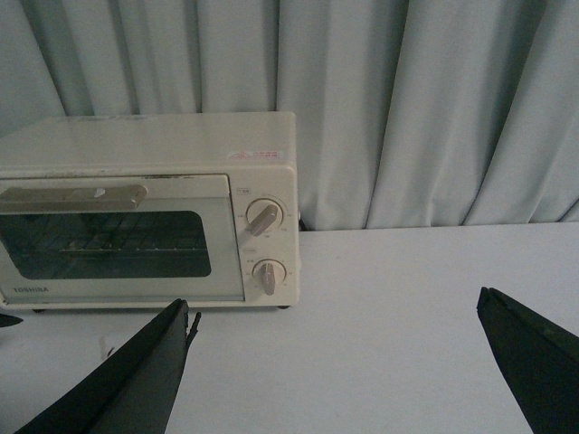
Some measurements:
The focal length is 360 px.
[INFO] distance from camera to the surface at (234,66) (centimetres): 46.3
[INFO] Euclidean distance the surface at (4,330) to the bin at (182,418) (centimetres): Not in frame
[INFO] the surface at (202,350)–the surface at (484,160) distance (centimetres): 47.9
